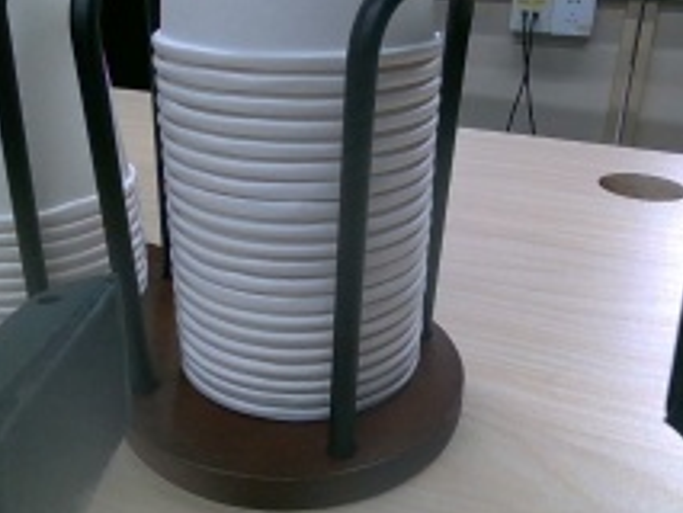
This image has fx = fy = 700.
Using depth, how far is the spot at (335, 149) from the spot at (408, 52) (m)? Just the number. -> 0.028
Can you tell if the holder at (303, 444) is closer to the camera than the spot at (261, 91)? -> nope
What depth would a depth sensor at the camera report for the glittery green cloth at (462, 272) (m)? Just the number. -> no glittery green cloth in view
